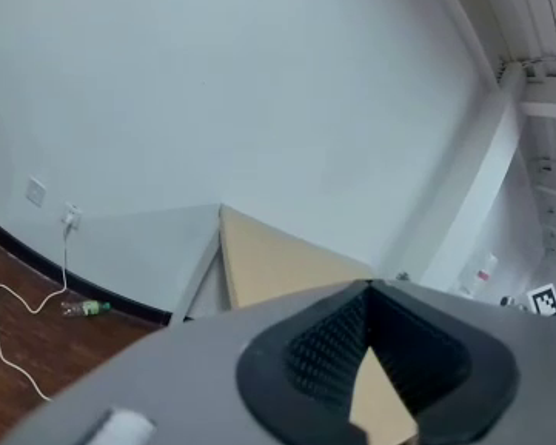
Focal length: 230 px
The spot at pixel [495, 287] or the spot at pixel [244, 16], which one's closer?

The spot at pixel [244, 16]

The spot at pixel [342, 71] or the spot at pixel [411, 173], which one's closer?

The spot at pixel [342, 71]

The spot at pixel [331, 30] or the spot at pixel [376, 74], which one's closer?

The spot at pixel [331, 30]

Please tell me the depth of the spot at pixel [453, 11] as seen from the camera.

About 79.1 centimeters

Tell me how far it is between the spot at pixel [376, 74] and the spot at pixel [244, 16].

About 69.2 centimeters

